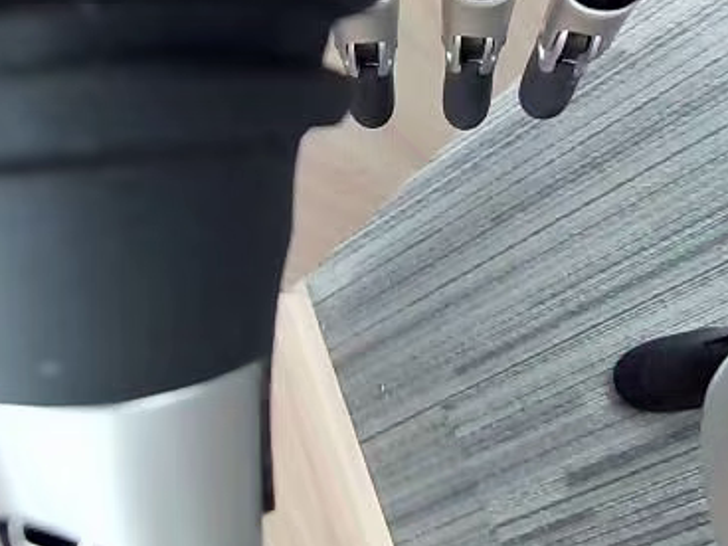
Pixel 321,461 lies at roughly 26.9 in from the camera.
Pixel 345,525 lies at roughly 25.9 in from the camera.
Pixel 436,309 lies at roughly 27.5 in from the camera.
